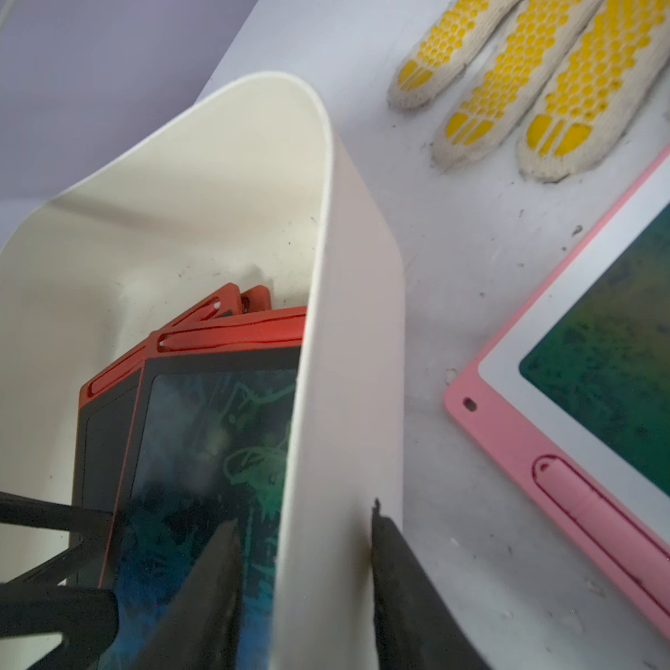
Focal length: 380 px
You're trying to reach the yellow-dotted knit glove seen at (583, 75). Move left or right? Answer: right
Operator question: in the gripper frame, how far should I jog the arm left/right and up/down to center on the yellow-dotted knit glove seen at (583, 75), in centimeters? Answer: right by 9.9 centimeters / up by 10.3 centimeters
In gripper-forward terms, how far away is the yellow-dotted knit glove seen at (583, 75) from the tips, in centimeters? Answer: approx. 9.4 centimeters
